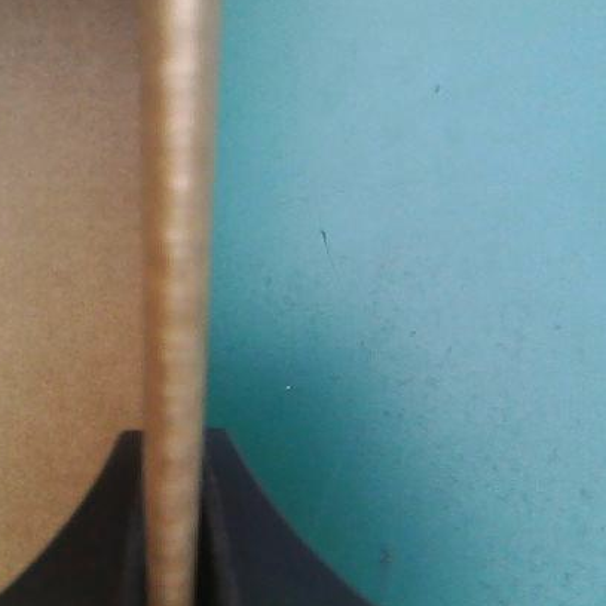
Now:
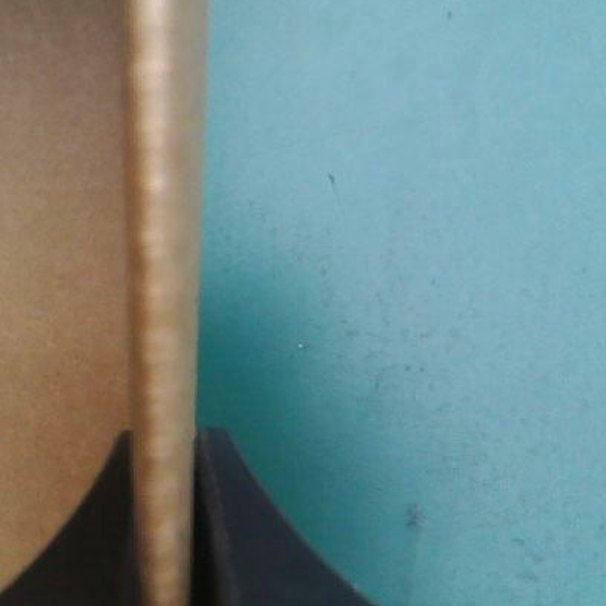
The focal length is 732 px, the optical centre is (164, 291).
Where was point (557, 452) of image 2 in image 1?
[525, 500]
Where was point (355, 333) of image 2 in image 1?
[339, 378]
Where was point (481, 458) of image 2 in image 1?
[453, 502]
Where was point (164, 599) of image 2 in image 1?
moved
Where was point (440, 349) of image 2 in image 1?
[417, 397]
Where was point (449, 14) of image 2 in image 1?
[437, 87]
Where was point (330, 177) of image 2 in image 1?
[322, 233]
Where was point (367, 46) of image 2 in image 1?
[361, 115]
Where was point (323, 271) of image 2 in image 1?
[311, 318]
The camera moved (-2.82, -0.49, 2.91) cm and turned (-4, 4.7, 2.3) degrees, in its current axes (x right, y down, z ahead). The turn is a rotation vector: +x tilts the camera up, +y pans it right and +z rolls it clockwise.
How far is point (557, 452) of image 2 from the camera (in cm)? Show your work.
In image 1: (525, 500)
Lens distortion: small
With the camera's turn undone = (525, 500) rotated by (4, -4.7, -2.3) degrees = (455, 427)
Disparity in x = 455 - 557 = -102 px
Pixels from centre = 455 - 164 = 291 px
Depth = (focal length · move right - pixels from centre · move ahead) / disparity = (732 · (-2.82) - 291 · 2.91) / (-102) = (-2064.24 - 846.81) / (-102) = -2911.05 / (-102) = 28.5 cm
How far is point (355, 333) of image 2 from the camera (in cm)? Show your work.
In image 1: (339, 378)
Lens distortion: small
With the camera's turn undone = (339, 378) rotated by (4, -4.7, -2.3) degrees = (278, 320)
Disparity in x = 278 - 355 = -77 px
Pixels from centre = 278 - 164 = 114 px
Depth = (focal length · move right - pixels from centre · move ahead) / disparity = (732 · (-2.82) - 114 · 2.91) / (-77) = (-2064.24 - 331.74) / (-77) = -2395.98 / (-77) = 31.1 cm
